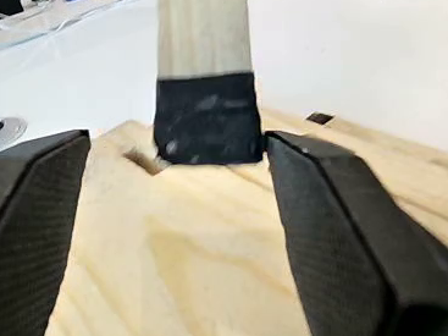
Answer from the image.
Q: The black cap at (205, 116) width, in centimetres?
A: Approx. 3.1 cm
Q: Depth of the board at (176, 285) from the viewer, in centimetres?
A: Approx. 15.2 cm
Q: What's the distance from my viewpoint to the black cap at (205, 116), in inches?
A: Approx. 4.3 in
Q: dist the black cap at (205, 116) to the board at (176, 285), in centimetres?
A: Approx. 8.1 cm
